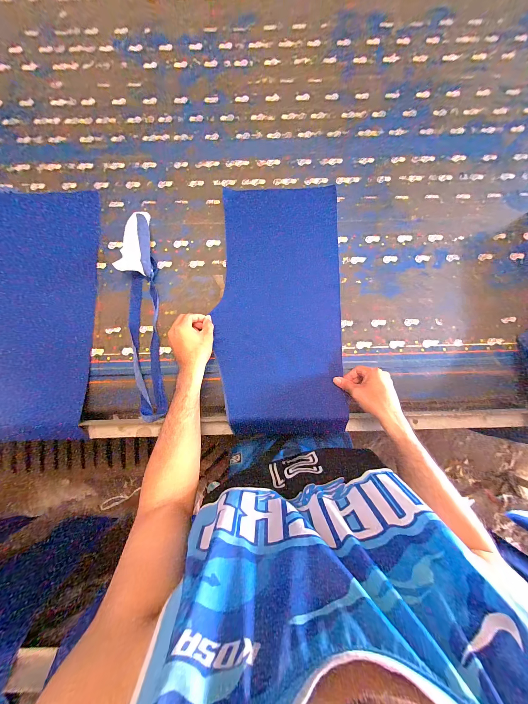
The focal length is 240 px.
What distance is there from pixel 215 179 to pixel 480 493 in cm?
224.2

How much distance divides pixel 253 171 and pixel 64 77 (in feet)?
1.88

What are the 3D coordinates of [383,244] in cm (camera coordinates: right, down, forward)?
(28.7, -26.0, 57.9)

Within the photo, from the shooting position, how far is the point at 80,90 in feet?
2.06

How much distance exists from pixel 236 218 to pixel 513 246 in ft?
2.24

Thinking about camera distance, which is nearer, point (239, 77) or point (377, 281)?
point (377, 281)

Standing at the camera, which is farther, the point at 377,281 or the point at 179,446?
the point at 377,281

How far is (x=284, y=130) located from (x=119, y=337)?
65.7 centimetres

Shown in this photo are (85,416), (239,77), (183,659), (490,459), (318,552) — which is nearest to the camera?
(183,659)

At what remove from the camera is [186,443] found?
0.42m

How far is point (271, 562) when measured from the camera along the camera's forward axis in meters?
0.23

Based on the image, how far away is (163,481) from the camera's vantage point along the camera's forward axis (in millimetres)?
377

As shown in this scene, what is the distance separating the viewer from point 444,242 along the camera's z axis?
0.58 m

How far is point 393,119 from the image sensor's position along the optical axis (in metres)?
0.62

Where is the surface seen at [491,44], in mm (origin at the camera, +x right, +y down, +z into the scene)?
(615, -832, 651)

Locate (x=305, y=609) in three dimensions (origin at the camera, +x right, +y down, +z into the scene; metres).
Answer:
(0.033, 0.203, 0.190)

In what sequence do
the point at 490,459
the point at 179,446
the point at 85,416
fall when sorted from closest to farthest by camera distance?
the point at 179,446, the point at 85,416, the point at 490,459

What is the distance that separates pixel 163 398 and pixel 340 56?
0.99 meters

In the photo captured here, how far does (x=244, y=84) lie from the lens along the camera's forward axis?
0.63 metres

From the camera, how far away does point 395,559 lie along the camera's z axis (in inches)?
8.75

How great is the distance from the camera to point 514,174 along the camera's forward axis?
612 mm

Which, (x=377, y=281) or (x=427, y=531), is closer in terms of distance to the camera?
(x=427, y=531)

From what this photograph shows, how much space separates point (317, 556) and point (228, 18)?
46.01 inches
